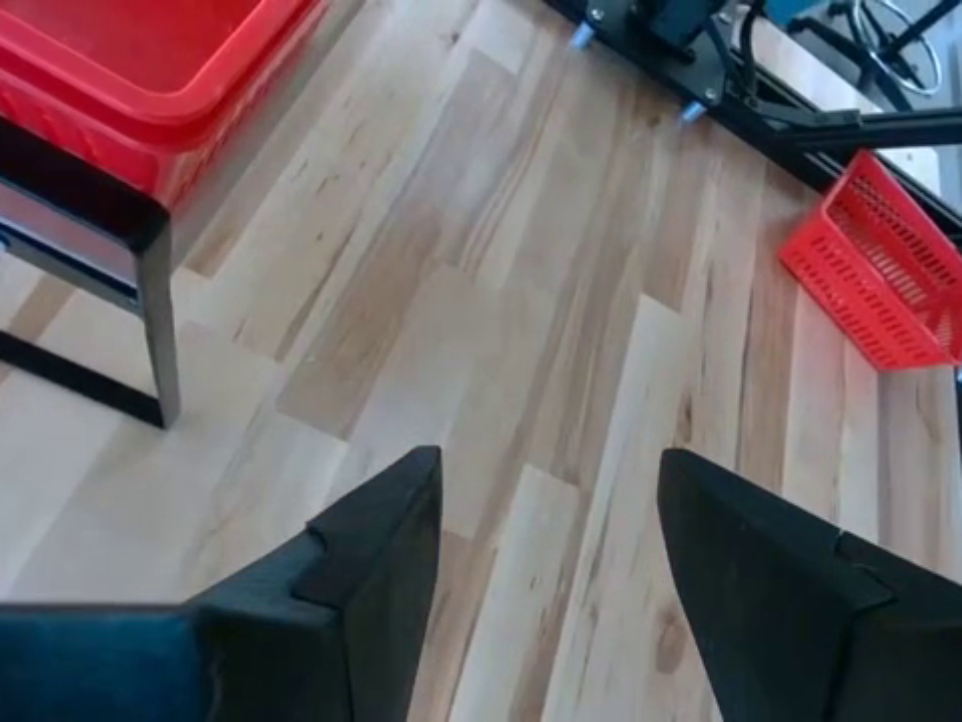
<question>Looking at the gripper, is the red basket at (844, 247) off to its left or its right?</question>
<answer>right</answer>
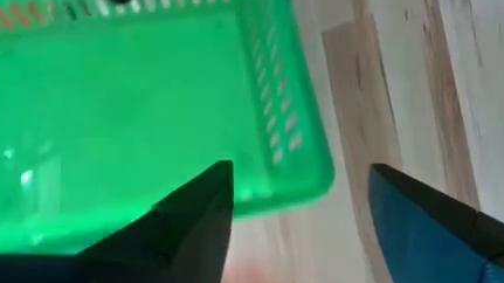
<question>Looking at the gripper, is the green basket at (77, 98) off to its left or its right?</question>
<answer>left</answer>
